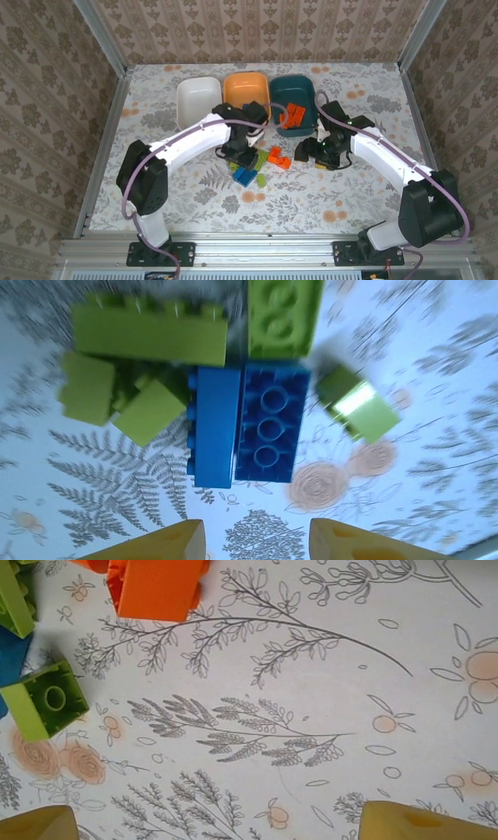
Operator: What distance along the pointing axis separates the jaws from the small lime green brick located at (x=46, y=699)?
(A) 21.8 centimeters
(B) 39.7 centimeters
(C) 72.2 centimeters
(D) 12.0 centimeters
Robot: D
Operator: Looking at the image, does the small lime green brick located at (x=46, y=699) sit to the right of the end effector?
(A) No
(B) Yes
Robot: A
